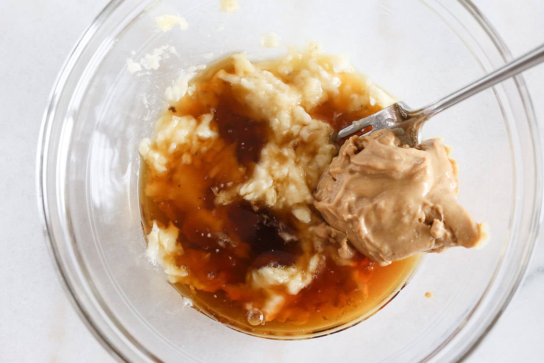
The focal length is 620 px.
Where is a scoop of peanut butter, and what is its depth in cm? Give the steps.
Location: (395, 198)
Edge pixels: (324, 174), (484, 229)
Size in pixels = √((484 − 324)² + (229 − 174)²) = 169 px
True size ≈ 8.2 cm
Depth = focal length × true size ÷ size in pixels = 620 × 8.2 ÷ 169 = 30.1 cm
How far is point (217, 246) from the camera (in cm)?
34.3
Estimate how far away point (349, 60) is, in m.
0.370
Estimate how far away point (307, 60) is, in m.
0.366
